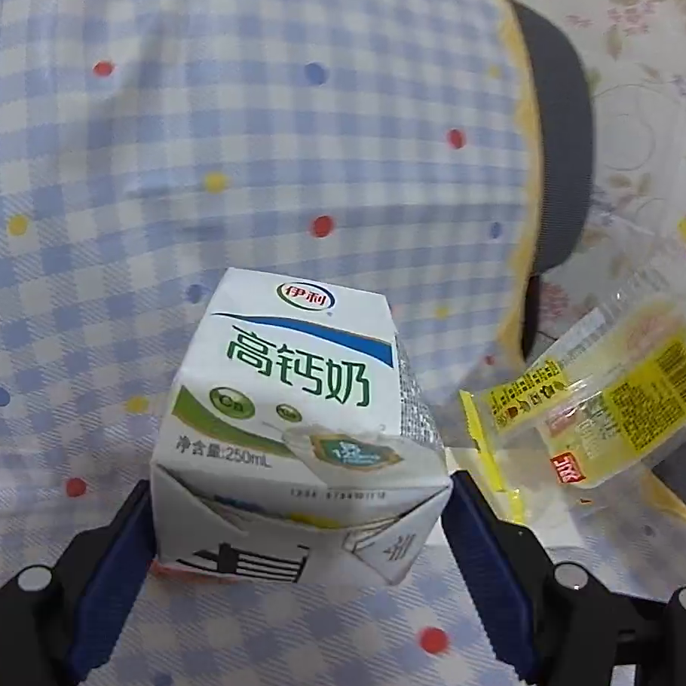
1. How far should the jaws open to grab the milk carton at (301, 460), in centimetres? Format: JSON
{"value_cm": 6.6}
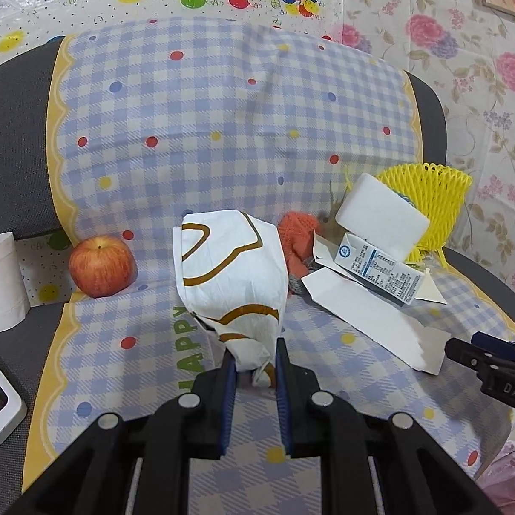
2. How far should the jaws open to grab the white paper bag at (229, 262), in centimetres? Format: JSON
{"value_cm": 5.3}
